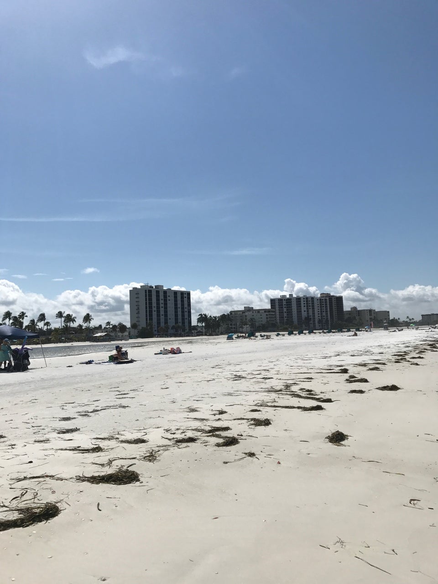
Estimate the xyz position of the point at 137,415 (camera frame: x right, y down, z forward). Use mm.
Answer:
(-1940, 2939, 8656)

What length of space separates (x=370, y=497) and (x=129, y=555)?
266 cm

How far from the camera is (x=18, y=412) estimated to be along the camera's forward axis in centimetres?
972

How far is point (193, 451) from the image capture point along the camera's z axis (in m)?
5.72

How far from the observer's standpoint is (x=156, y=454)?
18.4ft

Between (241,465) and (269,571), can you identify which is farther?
(241,465)

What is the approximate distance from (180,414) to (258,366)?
1245 centimetres

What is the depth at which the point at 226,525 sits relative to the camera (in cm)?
359

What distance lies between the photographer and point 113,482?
455cm

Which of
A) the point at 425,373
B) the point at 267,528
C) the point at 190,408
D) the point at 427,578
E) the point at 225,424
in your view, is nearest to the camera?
the point at 427,578

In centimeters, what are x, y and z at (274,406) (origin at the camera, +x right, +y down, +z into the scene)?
(135, 280, 887)

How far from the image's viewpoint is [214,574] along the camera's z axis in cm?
287

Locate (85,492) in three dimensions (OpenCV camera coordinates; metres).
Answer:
(-1.58, 2.37, 4.28)

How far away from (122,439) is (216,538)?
3.63 metres

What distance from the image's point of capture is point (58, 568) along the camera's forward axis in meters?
2.95

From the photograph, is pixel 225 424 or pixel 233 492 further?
pixel 225 424

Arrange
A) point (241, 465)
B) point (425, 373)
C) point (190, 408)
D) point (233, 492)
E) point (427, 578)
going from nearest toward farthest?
point (427, 578), point (233, 492), point (241, 465), point (190, 408), point (425, 373)

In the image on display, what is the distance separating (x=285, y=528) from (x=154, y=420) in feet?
16.3

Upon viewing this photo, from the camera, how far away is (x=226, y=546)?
3.24m

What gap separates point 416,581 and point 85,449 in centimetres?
490

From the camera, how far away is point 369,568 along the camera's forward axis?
290 centimetres

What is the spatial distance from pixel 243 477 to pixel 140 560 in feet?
6.41

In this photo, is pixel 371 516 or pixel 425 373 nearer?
pixel 371 516
